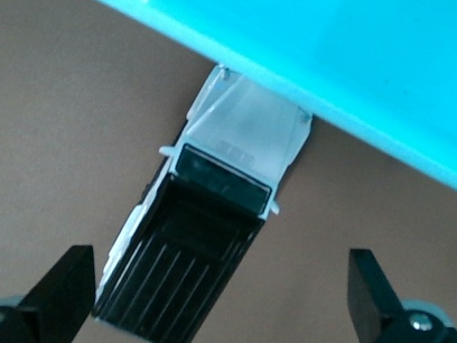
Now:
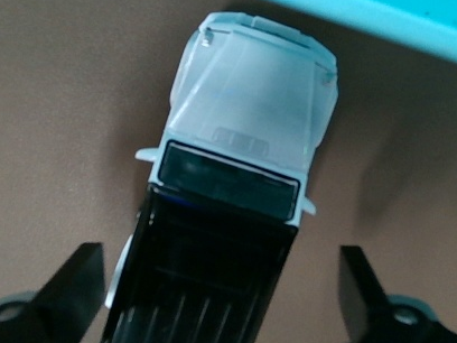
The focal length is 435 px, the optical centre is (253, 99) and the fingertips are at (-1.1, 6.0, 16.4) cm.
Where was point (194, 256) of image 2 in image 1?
[191, 228]
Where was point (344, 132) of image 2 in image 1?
[310, 157]
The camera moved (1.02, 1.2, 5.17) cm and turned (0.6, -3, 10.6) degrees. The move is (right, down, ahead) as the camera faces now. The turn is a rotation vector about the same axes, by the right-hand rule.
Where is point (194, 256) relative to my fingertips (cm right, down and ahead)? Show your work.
In image 1: (191, 228)
Lens distortion: small
With the camera's turn undone = (191, 228) rotated by (-0.6, 3, -10.6) degrees = (239, 239)
Disparity in x = 239 - 194 = 45 px
Pixels from centre = 239 - 253 = -14 px
Depth = (focal length * move right - pixels from centre * move ahead) / disparity = (435 * 1.02 - (-14) * 5.17) / 45 = (443.7 - (-72.38)) / 45 = 516.08 / 45 = 11.5 cm
Right of the camera = (x - centre x) * depth / focal length = (194 - 253) * 11.5 / 435 = -1.6 cm
Down from the camera = (y - centre y) * depth / focal length = (256 - 99) * 11.5 / 435 = 4.2 cm
From the fingertips = (right, down, depth) - fingertips = (-1.6, 4.2, 11.5) - (-1.1, 6.0, 16.4) = (-0.5, -1.8, -4.9) cm
Between the fingers? no
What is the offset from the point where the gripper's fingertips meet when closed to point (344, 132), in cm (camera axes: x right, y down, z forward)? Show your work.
In image 1: (310, 157)
Lens distortion: small
With the camera's turn undone = (310, 157) rotated by (-0.6, 3, -10.6) degrees = (344, 148)
Disparity in y = 148 - 132 = 16 px
Pixels from centre = 148 - 99 = 49 px
Depth = (focal length * move down - pixels from centre * move ahead) / disparity = (435 * 1.2 - 49 * 5.17) / 16 = (522 - 253.33) / 16 = 268.67 / 16 = 16.8 cm
Right of the camera = (x - centre x) * depth / focal length = (344 - 253) * 16.8 / 435 = 3.5 cm
Down from the camera = (y - centre y) * depth / focal length = (132 - 99) * 16.8 / 435 = 1.3 cm
From the fingertips = (right, down, depth) - fingertips = (3.5, 1.3, 16.8) - (-1.1, 6.0, 16.4) = (4.6, -4.7, 0.4) cm
Between the fingers? no
